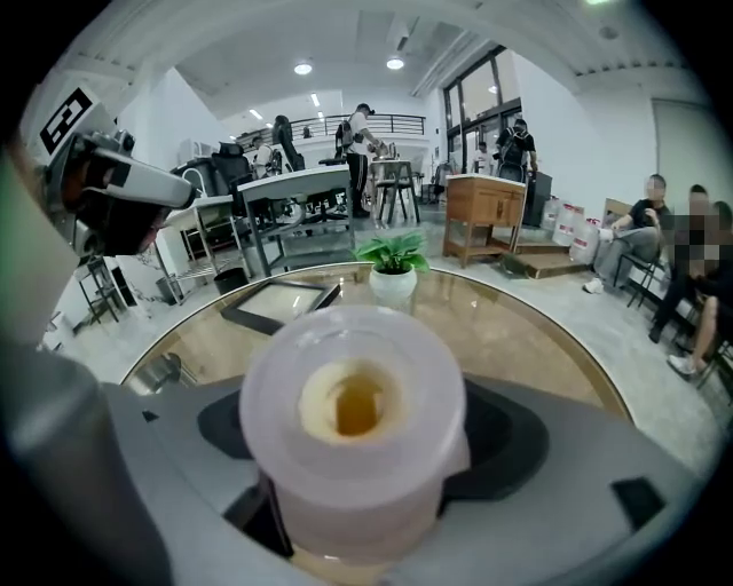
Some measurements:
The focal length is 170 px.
<question>Give me the depth of pixel column 448, row 238.</question>
<answer>1.52 m</answer>
<question>Does pixel column 265, row 181 appear deeper in the image than pixel column 460, row 157?</question>
<answer>no</answer>
<question>If I'm looking through this camera, how far away is pixel column 299, row 191?</question>
<answer>0.90 m</answer>
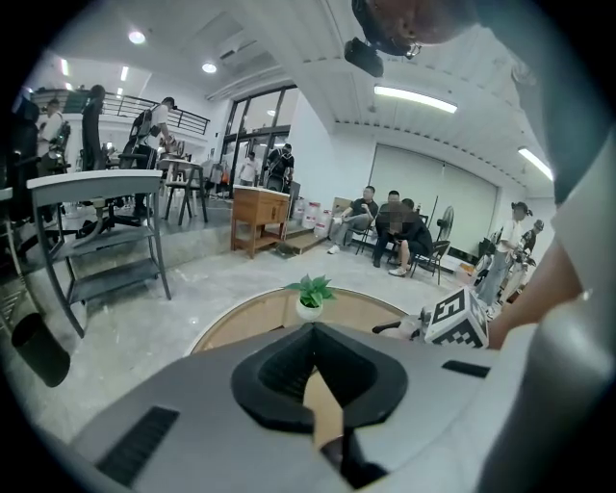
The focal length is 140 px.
<question>Give me the depth of pixel column 346, row 205.</question>
<answer>3.24 m</answer>
<question>Does pixel column 369, row 259 appear deeper in the image than pixel column 371, row 267?</question>
<answer>yes</answer>
<question>If I'm looking through this camera, how far away is pixel column 379, row 252?</question>
<answer>2.22 m</answer>
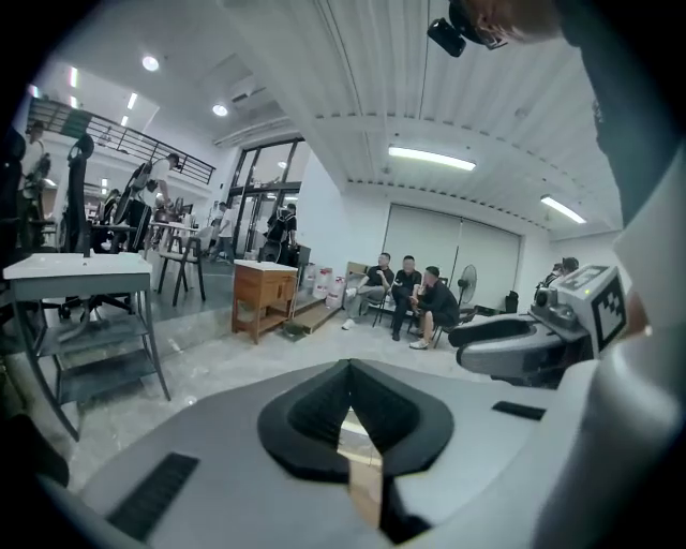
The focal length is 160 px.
<question>Give me the depth of pixel column 417, row 197.</question>
<answer>3.19 m</answer>
<question>Does pixel column 448, row 146 appear deeper in the image than pixel column 224, row 383?</question>
<answer>yes</answer>
<question>If I'm looking through this camera, how far away is pixel column 377, row 293?</question>
<answer>2.41 m</answer>
